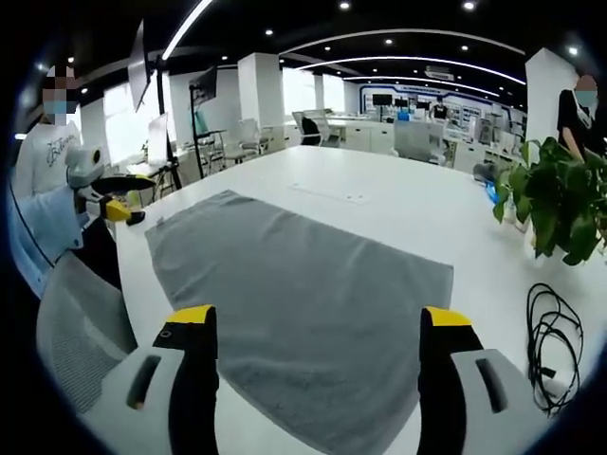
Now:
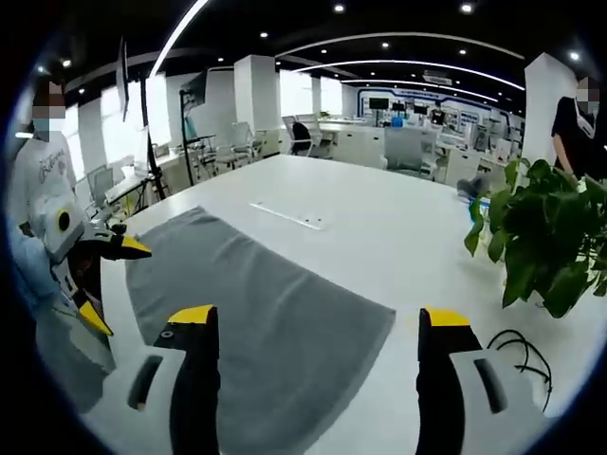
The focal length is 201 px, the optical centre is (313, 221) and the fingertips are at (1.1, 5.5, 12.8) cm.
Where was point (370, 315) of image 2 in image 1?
[432, 272]
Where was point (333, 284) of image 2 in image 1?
[392, 248]
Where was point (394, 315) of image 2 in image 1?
[452, 270]
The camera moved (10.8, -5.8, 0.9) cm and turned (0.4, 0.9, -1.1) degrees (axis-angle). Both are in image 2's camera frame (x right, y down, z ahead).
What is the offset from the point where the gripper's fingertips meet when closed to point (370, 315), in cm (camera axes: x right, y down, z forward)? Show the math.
Same point in image 1: (432, 272)
Lens distortion: too large to triangulate
Estimated depth ≈ 28.8 cm
Right of the camera ≈ 9.2 cm
Down from the camera ≈ 15.3 cm
Offset = (right, down, depth) - fingertips = (9.2, 15.3, 28.8) - (1.1, 5.5, 12.8) = (8.1, 9.8, 16.0) cm
Between the fingers? no
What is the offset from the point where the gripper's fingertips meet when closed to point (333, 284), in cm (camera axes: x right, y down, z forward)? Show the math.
Same point in image 1: (392, 248)
Lens distortion: too large to triangulate
Estimated depth ≈ 35.3 cm
Right of the camera ≈ 3.6 cm
Down from the camera ≈ 11.7 cm
Offset = (right, down, depth) - fingertips = (3.6, 11.7, 35.3) - (1.1, 5.5, 12.8) = (2.5, 6.2, 22.5) cm
Between the fingers? no
